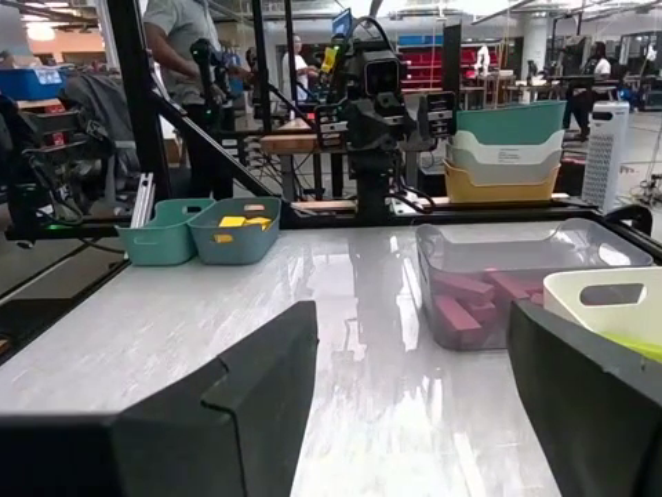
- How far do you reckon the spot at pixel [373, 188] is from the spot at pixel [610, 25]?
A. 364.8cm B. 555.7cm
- A
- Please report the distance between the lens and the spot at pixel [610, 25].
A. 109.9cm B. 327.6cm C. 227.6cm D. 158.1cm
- B
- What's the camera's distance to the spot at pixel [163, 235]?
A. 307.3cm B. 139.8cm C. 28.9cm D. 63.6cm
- D
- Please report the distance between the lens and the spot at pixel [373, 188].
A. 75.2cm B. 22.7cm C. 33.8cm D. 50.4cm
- A
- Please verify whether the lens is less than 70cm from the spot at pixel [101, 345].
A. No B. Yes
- B
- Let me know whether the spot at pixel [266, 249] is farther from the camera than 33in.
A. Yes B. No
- B
